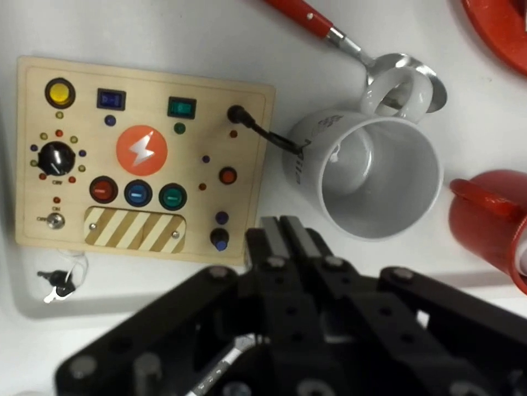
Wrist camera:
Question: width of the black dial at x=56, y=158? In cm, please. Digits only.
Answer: 2.6

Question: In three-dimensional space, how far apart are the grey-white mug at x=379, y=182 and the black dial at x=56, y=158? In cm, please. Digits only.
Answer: 25.4

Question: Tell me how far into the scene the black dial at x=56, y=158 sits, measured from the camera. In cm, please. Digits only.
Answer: 30.8

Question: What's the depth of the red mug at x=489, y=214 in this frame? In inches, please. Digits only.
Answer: 12.1

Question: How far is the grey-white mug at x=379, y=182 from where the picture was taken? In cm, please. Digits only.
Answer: 32.2

